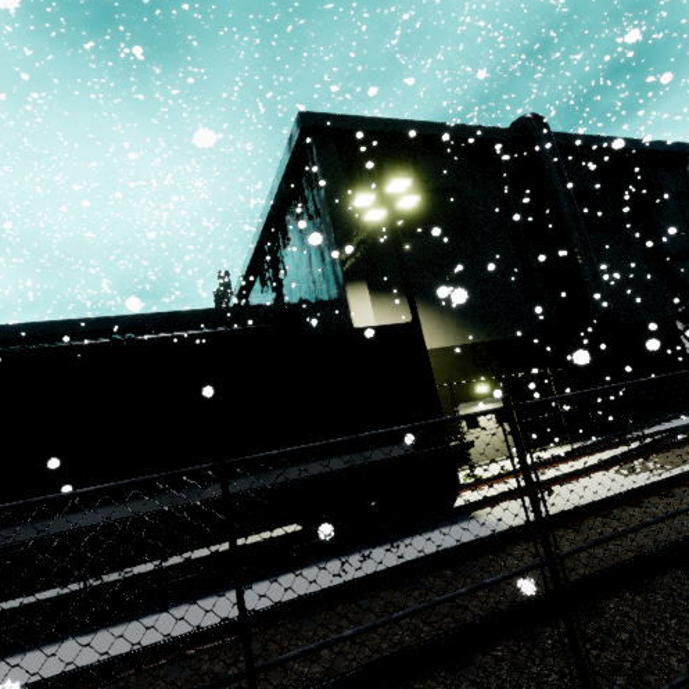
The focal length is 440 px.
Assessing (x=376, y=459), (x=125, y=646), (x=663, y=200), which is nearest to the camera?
(x=125, y=646)

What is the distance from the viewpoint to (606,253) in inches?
981

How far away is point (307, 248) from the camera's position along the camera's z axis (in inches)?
902

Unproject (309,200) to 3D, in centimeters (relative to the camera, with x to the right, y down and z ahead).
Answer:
(-173, -714, 2178)

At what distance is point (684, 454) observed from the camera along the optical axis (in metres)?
11.5

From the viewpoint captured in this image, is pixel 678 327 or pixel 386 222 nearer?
pixel 386 222

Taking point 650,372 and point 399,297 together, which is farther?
point 650,372

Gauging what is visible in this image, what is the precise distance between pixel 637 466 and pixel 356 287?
10.9 m

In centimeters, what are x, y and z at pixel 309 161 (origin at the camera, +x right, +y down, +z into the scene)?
(-158, -826, 1988)

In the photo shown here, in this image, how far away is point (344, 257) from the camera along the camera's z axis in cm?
1821

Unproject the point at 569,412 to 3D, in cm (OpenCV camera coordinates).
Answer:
(1030, 309, 2096)

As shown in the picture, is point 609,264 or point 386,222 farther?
point 609,264

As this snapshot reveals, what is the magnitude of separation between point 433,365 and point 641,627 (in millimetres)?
15206

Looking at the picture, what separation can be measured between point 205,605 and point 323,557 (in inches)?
83.4

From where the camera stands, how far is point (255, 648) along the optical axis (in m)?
4.74

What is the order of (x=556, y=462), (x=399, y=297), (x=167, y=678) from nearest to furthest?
(x=167, y=678), (x=556, y=462), (x=399, y=297)

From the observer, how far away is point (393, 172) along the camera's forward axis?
20917 mm

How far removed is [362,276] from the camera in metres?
18.3

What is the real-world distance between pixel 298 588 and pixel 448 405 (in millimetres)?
13158

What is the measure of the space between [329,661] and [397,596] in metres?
1.52

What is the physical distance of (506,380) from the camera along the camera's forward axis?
20.2 meters

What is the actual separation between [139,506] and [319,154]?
16.5 meters

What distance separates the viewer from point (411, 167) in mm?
21479
